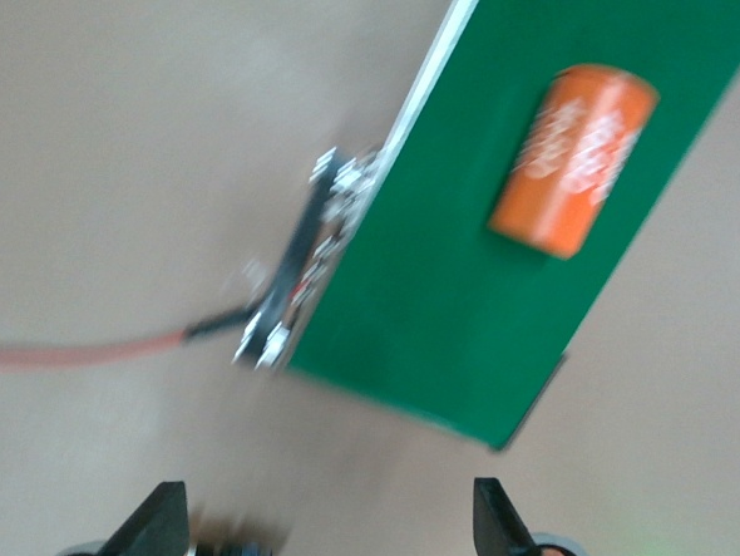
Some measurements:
For alignment with the orange cylinder near (595, 112), the direction of travel is right.
The forward distance from the fingertips along the tool axis to the orange cylinder near (595, 112) is 8.2 cm.
